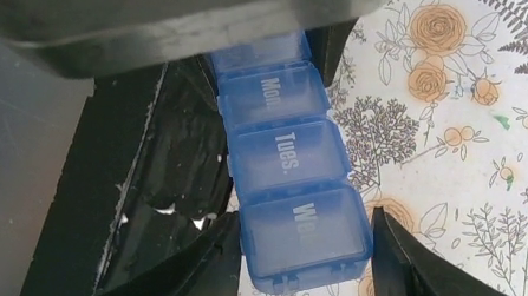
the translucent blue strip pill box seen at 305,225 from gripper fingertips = 0.2 cm
